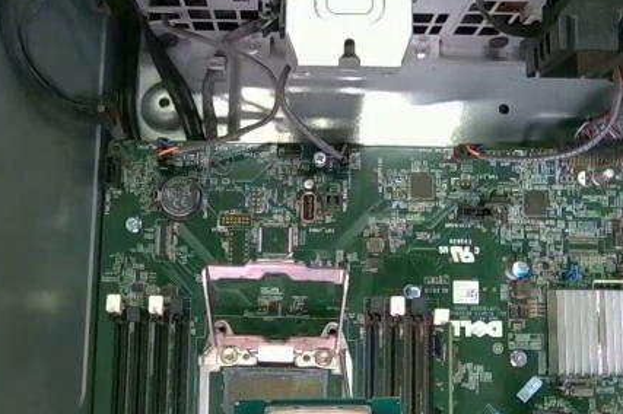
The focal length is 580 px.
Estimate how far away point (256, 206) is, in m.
0.30
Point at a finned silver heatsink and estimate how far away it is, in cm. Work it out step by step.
Pixel: (597, 327)
Endpoints: (598, 290), (598, 375)
Apparent size = 375 - 290 = 85 px
Actual size ≈ 4.1 cm
Depth = focal length * actual size / apparent size = 580 * 4.1 / 85 = 28.0 cm
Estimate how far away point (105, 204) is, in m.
0.30
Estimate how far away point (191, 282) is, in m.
0.29
